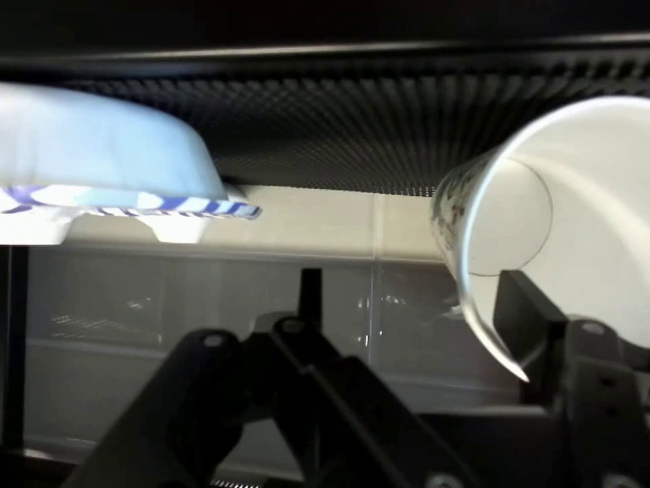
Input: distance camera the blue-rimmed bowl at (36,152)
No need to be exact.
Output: 0.14 metres.
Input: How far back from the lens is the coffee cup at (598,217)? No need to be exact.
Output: 0.25 metres.
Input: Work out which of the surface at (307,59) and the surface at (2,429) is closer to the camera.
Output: The surface at (307,59).
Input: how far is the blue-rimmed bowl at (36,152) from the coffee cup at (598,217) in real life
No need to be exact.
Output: 0.24 metres.
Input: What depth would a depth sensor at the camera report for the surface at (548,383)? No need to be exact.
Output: 0.13 metres.
